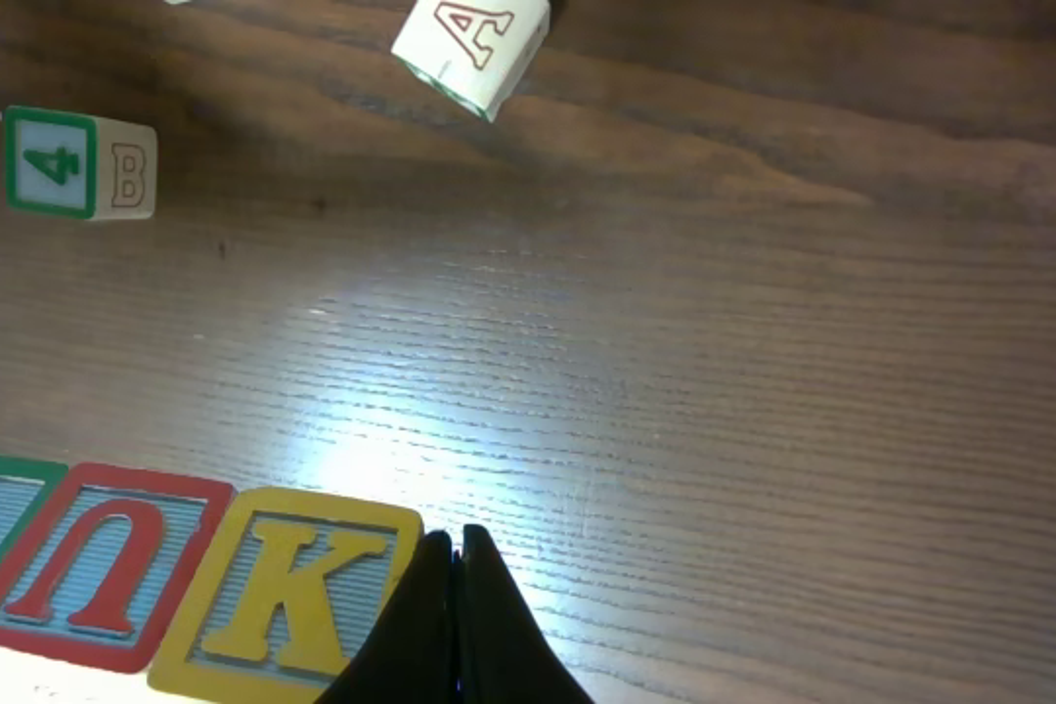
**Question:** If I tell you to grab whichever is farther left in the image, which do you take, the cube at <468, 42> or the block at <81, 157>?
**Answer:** The block

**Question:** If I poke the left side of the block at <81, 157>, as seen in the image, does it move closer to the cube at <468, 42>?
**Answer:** Yes

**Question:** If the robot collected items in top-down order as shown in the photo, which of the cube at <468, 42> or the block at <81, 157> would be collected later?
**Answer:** The block

